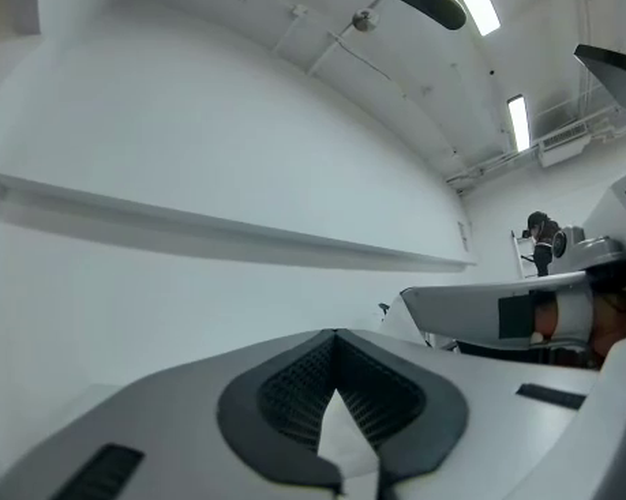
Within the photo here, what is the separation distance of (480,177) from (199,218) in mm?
4686

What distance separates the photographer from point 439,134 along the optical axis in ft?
6.764

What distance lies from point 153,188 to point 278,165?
667mm

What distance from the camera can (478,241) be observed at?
3.378 meters

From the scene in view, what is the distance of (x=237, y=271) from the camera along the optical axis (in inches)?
40.90

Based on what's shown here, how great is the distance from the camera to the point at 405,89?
5.958ft

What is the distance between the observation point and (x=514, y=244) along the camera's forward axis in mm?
2751

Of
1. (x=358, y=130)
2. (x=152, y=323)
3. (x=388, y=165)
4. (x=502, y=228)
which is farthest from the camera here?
(x=502, y=228)

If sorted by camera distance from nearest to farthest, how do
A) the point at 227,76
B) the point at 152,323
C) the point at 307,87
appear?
1. the point at 152,323
2. the point at 227,76
3. the point at 307,87

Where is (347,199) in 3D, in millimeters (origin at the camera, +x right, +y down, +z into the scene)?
(243, -363, 1431)

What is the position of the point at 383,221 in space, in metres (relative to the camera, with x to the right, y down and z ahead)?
(0.594, -0.237, 1.646)

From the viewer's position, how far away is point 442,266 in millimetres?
2553

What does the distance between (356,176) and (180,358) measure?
162.8cm

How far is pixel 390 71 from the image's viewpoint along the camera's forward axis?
1.624 metres

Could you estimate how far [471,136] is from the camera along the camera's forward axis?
94.02 inches

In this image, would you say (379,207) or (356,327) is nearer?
(356,327)

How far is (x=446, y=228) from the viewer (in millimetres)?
2616

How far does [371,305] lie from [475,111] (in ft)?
9.672

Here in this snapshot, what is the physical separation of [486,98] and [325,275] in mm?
3081

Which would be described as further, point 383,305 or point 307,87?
point 307,87

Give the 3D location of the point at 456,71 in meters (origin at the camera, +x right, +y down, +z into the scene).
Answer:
(1.589, -2.011, 1.493)

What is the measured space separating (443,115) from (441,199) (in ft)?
4.181
